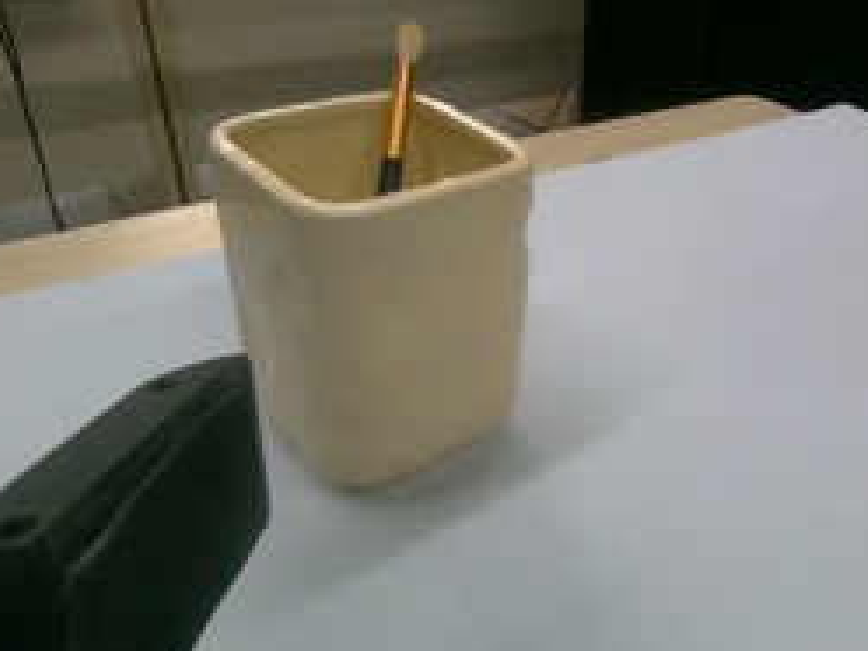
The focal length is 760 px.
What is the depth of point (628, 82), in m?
1.46
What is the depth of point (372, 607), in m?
0.23
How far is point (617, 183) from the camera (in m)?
0.49
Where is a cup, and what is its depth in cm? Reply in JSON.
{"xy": [379, 309], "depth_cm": 21.7}
